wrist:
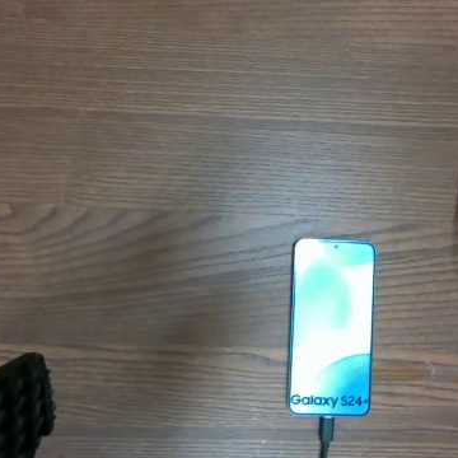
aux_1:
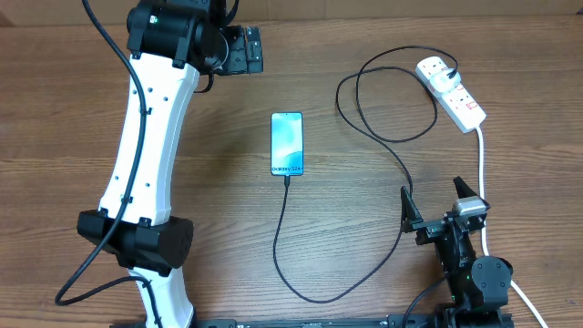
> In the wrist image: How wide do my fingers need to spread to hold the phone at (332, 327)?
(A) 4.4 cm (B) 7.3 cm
B
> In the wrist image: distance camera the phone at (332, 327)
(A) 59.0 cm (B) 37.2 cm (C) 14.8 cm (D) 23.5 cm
B
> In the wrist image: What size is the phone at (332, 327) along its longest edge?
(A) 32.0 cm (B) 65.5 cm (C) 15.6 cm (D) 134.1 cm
C
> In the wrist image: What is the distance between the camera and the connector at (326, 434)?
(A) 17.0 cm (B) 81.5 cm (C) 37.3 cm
C
